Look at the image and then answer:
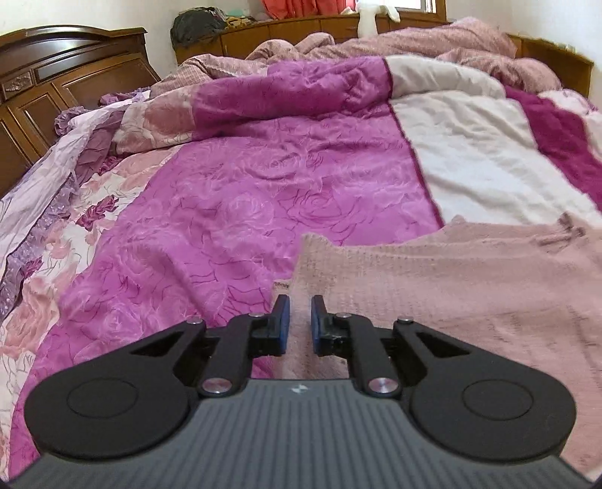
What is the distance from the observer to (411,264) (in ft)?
0.696

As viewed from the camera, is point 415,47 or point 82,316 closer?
point 82,316

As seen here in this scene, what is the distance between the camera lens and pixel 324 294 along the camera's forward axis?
0.192m

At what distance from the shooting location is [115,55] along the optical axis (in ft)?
3.525

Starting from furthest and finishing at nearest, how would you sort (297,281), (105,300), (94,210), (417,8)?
(417,8)
(94,210)
(105,300)
(297,281)

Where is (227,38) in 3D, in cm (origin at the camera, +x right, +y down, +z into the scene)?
(-57.9, -155.5, 175.4)

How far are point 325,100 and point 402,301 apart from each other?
0.422 metres

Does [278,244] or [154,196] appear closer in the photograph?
[278,244]

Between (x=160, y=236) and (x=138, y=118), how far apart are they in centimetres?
39.5

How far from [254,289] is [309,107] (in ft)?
1.266

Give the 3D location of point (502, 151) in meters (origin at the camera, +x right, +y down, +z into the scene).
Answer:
(0.324, -0.136, 0.350)

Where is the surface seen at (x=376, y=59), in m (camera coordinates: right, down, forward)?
(0.157, -0.366, 0.484)

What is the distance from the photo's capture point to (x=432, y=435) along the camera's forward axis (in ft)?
0.132

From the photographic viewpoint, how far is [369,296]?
0.190 metres

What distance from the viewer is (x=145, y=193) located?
400mm

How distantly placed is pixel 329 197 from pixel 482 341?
222mm

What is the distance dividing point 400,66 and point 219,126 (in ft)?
1.264

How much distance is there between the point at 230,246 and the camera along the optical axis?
0.262m

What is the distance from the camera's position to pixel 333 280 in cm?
20.2

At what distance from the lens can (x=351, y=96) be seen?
512 millimetres

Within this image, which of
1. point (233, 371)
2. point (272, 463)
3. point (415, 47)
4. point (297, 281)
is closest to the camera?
point (272, 463)

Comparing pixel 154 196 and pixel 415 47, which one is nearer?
pixel 154 196

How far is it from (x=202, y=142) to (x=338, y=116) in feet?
0.874
